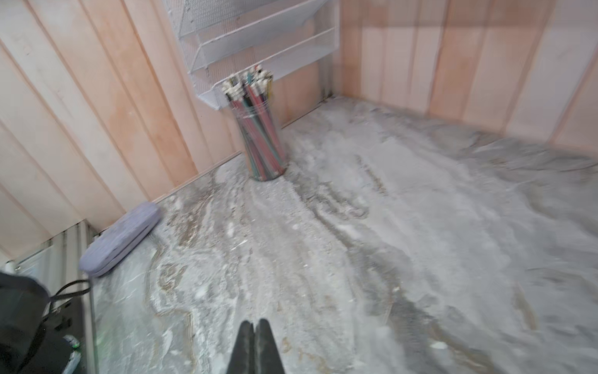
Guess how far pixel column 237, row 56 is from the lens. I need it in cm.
59.2
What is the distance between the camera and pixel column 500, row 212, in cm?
40.3
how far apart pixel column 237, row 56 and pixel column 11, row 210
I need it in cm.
56.3
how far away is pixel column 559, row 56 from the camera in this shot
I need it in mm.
464
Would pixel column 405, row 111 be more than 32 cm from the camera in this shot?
Yes.
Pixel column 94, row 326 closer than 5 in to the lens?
No.
